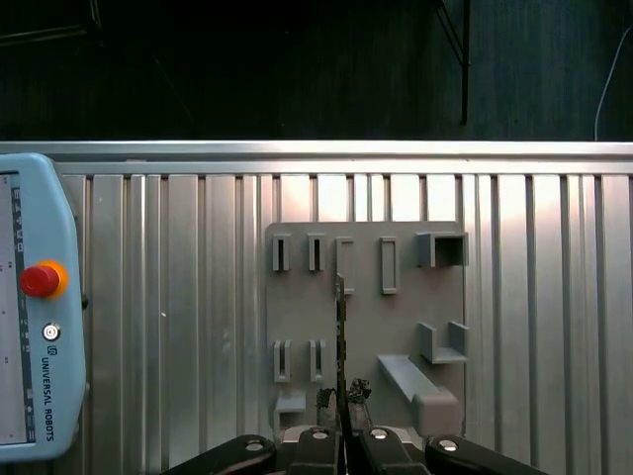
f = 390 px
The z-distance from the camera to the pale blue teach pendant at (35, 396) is 0.37 m.
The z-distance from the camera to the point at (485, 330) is 0.42 m.
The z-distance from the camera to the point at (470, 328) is 0.42 m.
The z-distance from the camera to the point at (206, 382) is 0.41 m.
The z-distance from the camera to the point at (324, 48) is 1.28 m.
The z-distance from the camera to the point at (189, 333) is 0.41 m.
